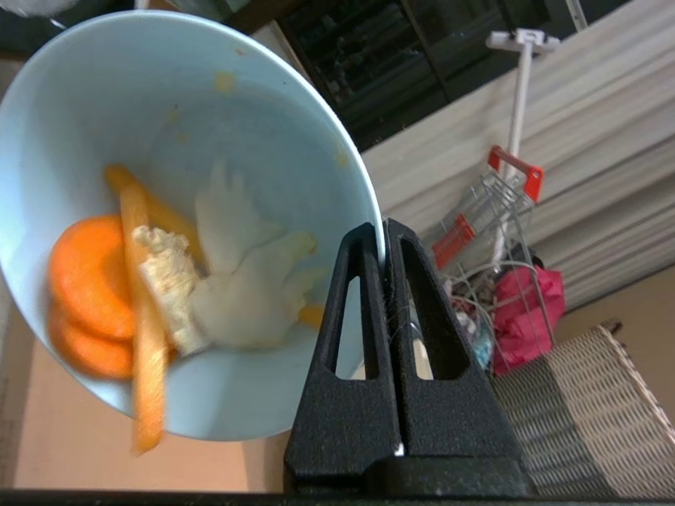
The spot at (577, 273) appears at a camera distance of 1.7m.
The camera's distance to the spot at (467, 164) comes out to 1.6m.
Comparing the spot at (661, 254) and the dish at (101, 105), the smaller distance from the camera belongs to the dish at (101, 105).
The distance from the camera to the spot at (560, 221) is 1.6m.
